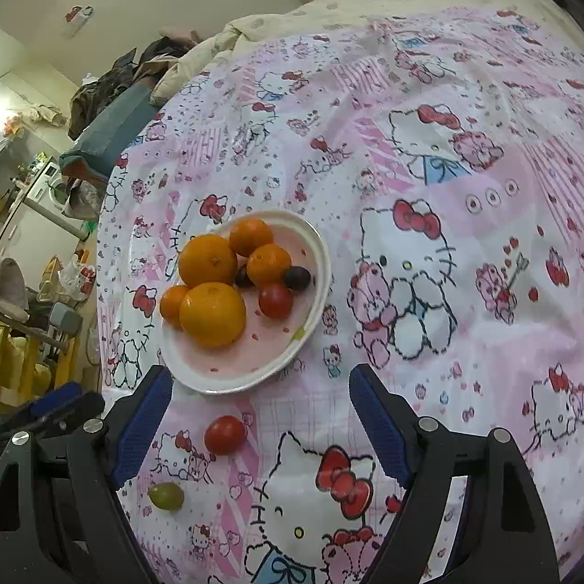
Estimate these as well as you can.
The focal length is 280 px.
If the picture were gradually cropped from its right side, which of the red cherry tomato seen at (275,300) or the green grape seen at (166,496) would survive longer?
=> the green grape
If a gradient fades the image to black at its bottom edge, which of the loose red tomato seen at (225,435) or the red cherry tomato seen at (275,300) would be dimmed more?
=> the loose red tomato
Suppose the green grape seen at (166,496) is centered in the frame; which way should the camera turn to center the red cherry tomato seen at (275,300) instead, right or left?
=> right
